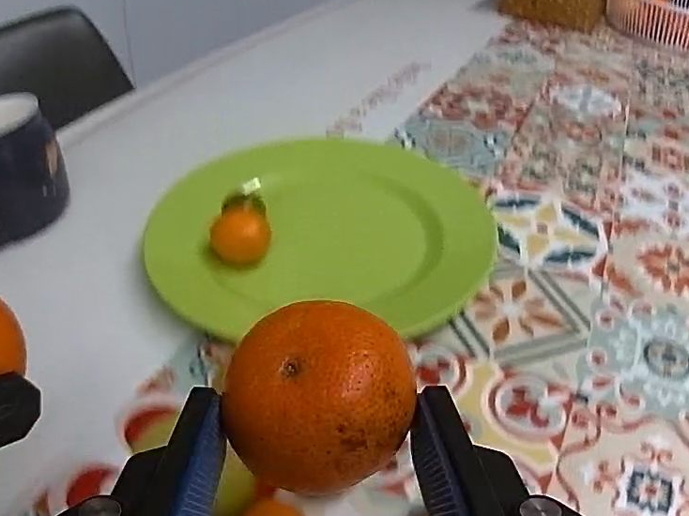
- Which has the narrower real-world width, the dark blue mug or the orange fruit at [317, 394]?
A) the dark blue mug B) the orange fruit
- B
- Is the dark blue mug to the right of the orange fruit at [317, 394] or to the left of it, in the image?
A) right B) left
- B
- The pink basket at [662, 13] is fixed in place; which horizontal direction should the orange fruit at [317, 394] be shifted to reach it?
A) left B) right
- B
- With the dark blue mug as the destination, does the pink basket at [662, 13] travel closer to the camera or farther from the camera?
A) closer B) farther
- A
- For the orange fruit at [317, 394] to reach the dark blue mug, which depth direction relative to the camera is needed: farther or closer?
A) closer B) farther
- B
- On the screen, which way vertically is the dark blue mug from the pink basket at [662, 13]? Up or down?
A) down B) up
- A
